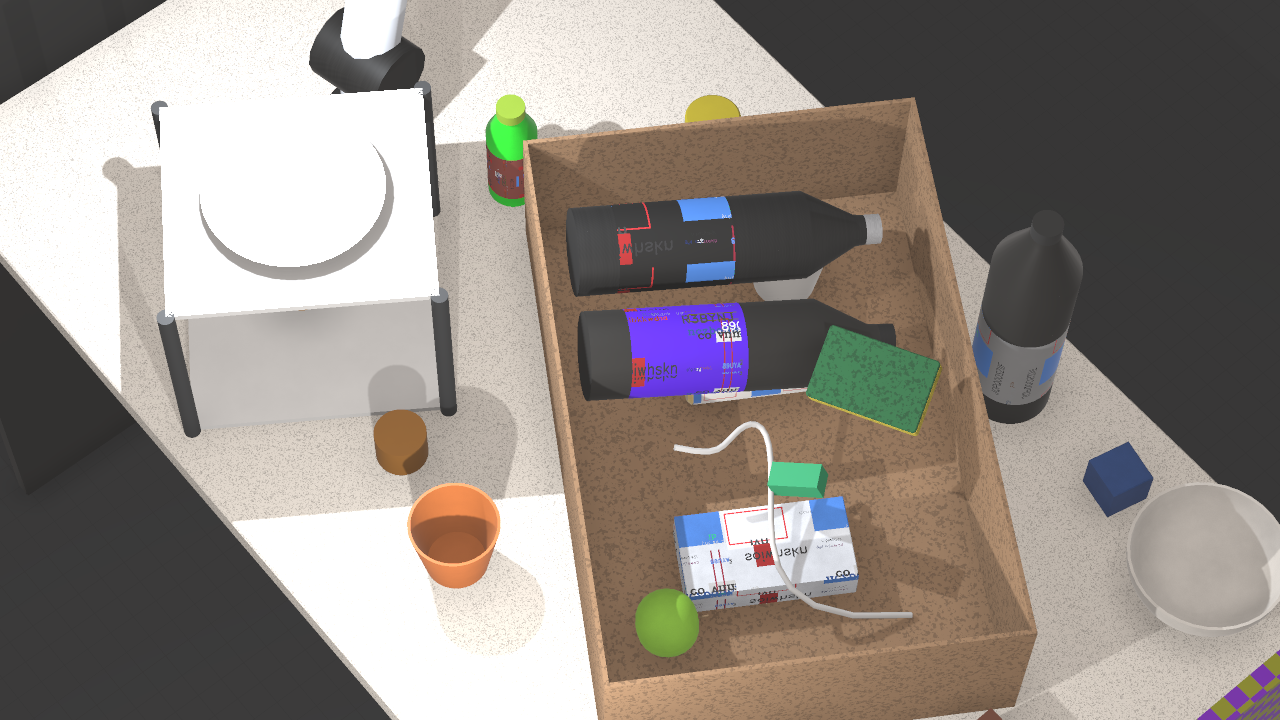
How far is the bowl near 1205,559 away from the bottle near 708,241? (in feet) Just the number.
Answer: 1.9
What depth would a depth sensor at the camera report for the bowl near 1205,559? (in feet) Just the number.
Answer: 9.7
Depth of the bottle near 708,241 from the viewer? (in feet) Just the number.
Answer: 9.6
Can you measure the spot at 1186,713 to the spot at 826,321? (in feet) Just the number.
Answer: 1.7
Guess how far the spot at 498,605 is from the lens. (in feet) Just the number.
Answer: 9.6
